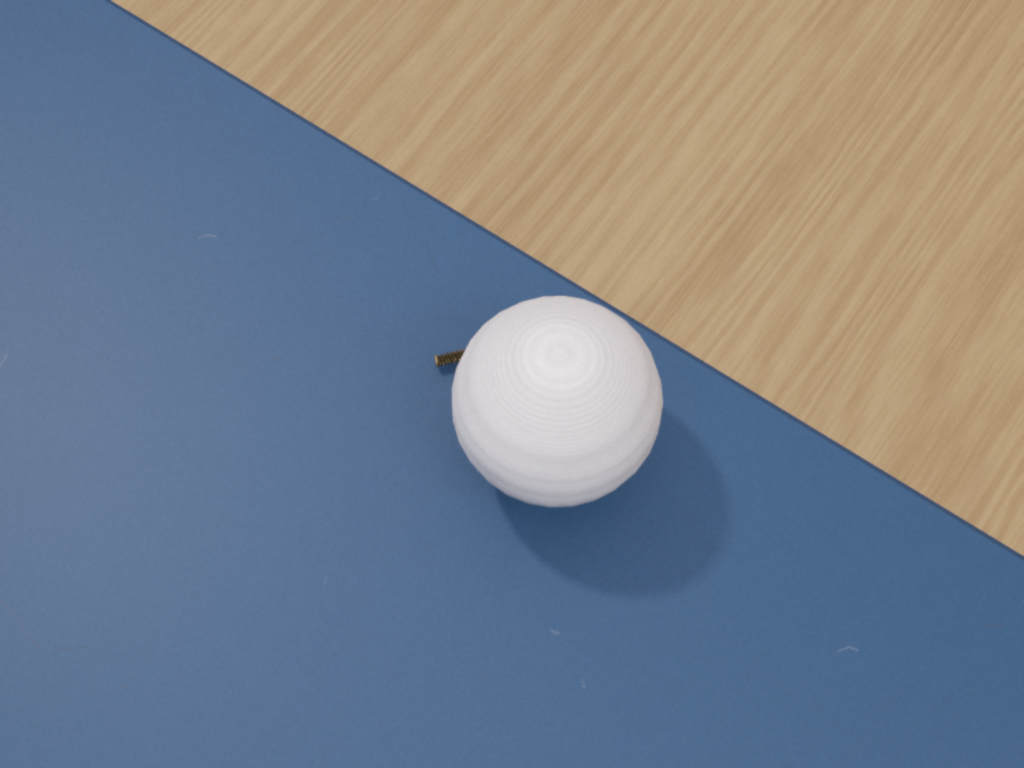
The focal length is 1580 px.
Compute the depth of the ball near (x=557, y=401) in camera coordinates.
approximately 306mm
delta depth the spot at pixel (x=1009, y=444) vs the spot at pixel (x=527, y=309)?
approximately 939mm
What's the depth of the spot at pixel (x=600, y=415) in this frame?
approximately 308mm
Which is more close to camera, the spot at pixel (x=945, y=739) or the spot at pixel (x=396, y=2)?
the spot at pixel (x=945, y=739)
